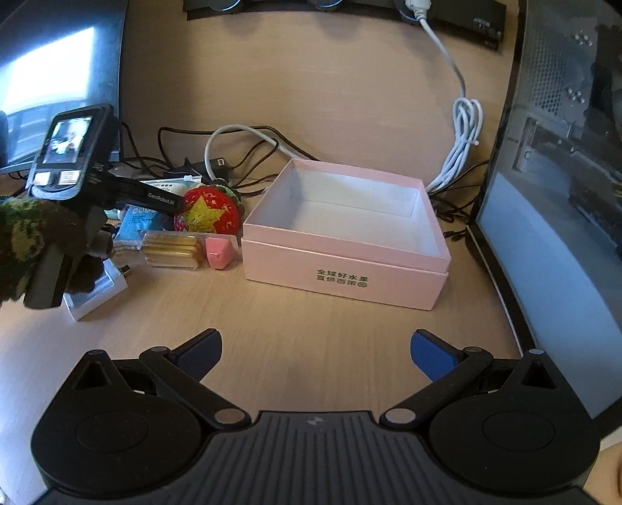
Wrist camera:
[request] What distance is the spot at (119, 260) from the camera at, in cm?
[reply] Maybe 30.0 centimeters.
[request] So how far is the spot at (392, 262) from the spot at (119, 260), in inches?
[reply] I'd say 12.4 inches.
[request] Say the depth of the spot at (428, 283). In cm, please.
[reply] The camera is 26.5 centimeters from the spot at (428, 283).
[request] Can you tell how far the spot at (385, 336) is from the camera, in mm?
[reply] It's about 259 millimeters away.
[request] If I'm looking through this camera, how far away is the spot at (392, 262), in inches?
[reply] Somewhere near 10.1 inches.
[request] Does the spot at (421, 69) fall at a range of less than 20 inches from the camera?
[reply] yes
